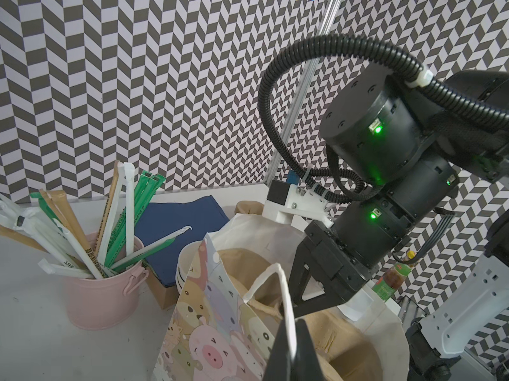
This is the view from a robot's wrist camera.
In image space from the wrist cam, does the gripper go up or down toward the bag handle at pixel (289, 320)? up
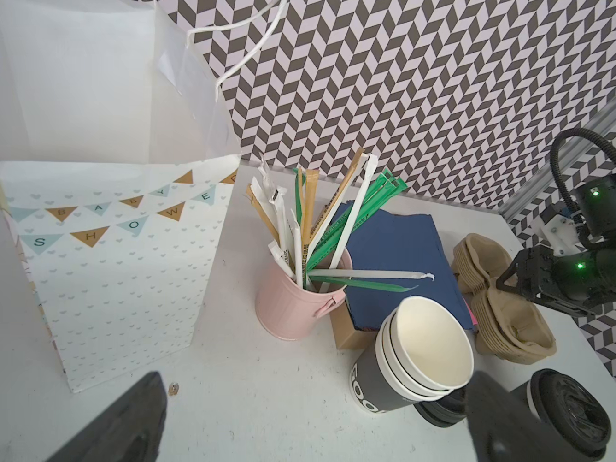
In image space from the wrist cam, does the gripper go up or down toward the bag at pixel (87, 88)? up
